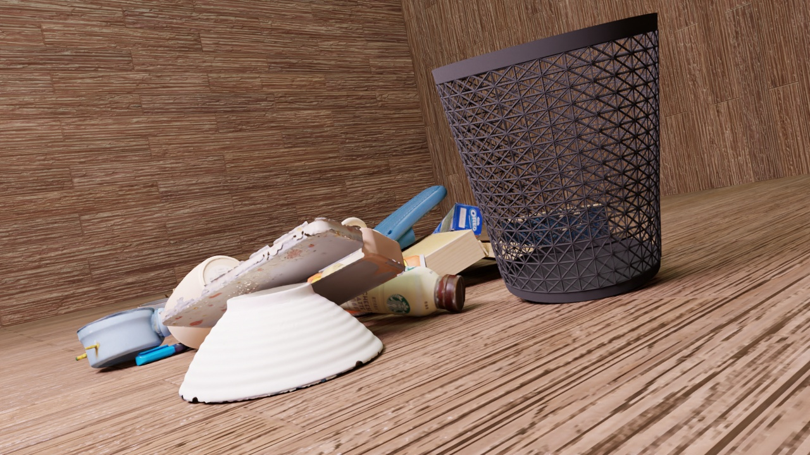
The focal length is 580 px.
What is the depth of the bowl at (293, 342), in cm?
51.2
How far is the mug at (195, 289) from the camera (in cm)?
70.3
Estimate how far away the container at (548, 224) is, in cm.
111.5
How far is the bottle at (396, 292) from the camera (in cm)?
65.6
